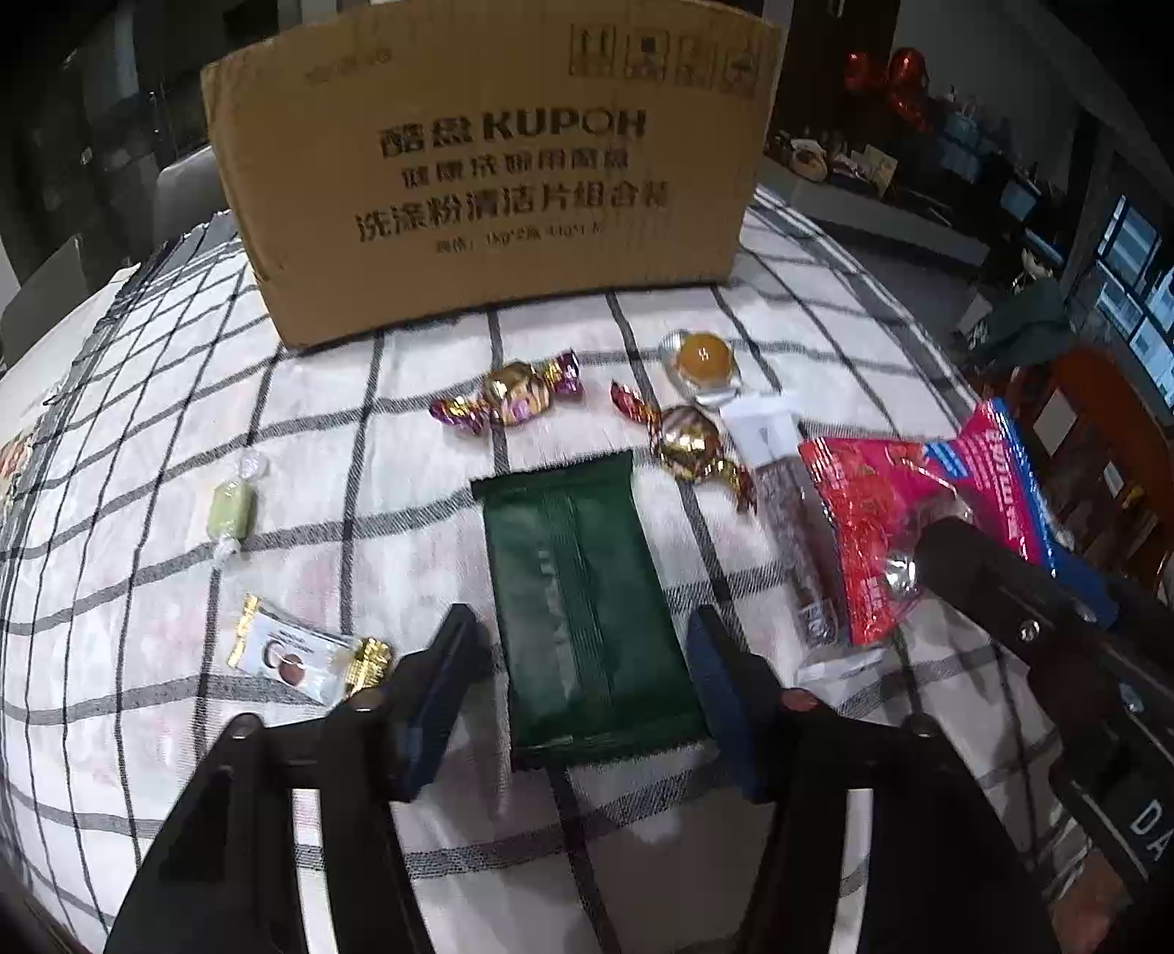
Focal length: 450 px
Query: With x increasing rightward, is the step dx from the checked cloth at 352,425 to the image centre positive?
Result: Yes
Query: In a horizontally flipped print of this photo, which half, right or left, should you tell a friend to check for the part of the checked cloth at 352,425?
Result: Right
